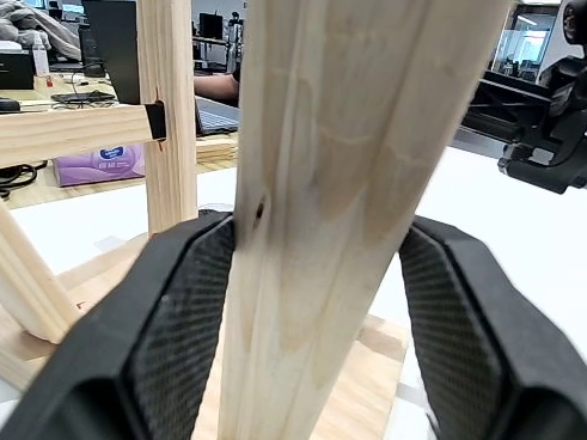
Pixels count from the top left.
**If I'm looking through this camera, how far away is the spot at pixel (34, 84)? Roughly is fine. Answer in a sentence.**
The range from the camera to the spot at pixel (34, 84) is 109 cm.

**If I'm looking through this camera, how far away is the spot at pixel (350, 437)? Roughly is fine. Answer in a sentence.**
The range from the camera to the spot at pixel (350, 437) is 18 cm.

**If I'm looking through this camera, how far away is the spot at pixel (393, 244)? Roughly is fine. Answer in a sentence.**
The range from the camera to the spot at pixel (393, 244) is 8 cm.

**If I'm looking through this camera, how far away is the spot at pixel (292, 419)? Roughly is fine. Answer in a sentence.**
The range from the camera to the spot at pixel (292, 419) is 13 cm.

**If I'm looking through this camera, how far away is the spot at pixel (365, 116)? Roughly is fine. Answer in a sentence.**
The range from the camera to the spot at pixel (365, 116) is 7 cm.

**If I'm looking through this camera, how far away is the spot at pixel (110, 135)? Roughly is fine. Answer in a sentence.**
The range from the camera to the spot at pixel (110, 135) is 22 cm.

